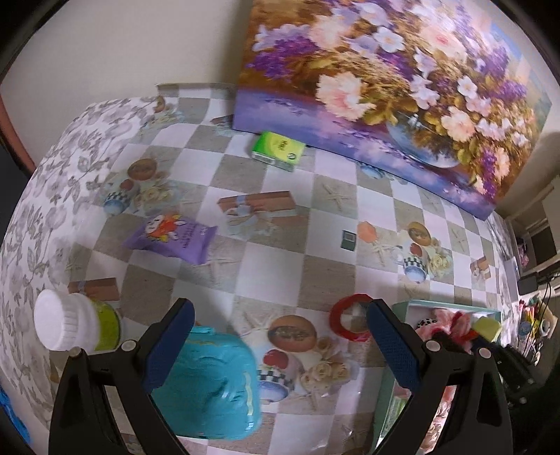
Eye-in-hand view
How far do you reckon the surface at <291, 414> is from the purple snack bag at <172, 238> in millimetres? Roughly 224 millimeters.
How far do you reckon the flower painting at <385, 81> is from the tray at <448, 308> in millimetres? Roughly 337 millimeters.
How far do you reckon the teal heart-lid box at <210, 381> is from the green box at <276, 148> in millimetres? Roughly 275 millimeters.
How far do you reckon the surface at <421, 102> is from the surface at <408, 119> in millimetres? Roughly 39 millimeters.
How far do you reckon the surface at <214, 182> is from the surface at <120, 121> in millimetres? Roughly 294 millimeters.
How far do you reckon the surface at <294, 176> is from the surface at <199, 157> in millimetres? Roughly 141 millimeters.
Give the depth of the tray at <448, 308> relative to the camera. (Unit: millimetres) Roughly 228 millimeters.
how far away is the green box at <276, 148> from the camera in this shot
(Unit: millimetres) Roughly 276 millimeters.
